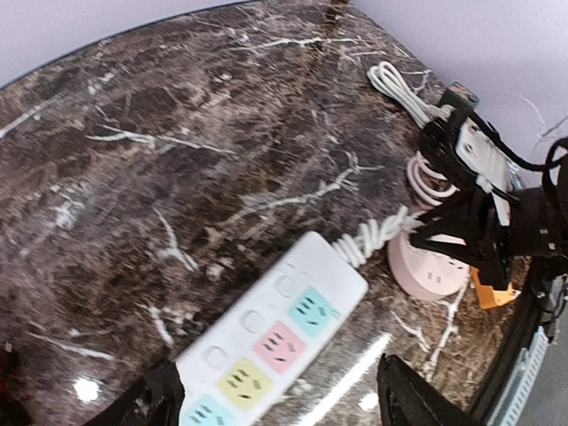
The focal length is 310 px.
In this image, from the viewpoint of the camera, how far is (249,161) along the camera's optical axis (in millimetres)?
329

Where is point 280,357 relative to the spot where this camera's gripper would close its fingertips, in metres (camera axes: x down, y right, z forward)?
(0.061, 0.000, 0.134)

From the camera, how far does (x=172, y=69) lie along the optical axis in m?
0.356

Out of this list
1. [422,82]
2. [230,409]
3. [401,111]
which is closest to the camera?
[230,409]

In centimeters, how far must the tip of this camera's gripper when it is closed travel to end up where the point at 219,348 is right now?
14.2

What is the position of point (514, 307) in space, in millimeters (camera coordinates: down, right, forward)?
(146, 372, 360)

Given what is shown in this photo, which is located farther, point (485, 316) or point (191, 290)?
point (485, 316)

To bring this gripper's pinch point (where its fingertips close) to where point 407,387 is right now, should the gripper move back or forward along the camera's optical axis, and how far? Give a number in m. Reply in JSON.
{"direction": "back", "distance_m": 0.022}

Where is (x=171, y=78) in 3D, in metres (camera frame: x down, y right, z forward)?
(-0.174, -0.134, 0.349)

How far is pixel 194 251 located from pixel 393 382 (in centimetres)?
22.3

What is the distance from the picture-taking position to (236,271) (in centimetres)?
27.7

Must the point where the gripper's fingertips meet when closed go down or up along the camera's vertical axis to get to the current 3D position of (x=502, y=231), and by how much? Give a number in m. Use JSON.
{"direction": "up", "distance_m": 0.041}

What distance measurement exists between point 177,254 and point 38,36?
36.9cm

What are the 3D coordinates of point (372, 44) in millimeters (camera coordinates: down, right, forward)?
(-339, 192, 526)

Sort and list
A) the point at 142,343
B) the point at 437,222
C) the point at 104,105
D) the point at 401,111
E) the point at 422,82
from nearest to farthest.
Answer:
the point at 142,343
the point at 437,222
the point at 104,105
the point at 401,111
the point at 422,82

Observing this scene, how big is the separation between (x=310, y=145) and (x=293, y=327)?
21.7cm

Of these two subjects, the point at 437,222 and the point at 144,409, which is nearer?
the point at 144,409

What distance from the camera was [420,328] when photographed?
0.997 feet

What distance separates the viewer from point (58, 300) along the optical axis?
8.54 inches

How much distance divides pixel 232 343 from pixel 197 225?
11.7 cm

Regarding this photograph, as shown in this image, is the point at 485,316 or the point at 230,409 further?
the point at 485,316

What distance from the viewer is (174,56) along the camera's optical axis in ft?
1.205

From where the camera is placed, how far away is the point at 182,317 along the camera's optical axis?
247mm

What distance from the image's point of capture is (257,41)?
0.426m

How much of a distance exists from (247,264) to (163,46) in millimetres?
327

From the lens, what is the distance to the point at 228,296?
0.265m

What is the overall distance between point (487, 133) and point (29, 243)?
429mm
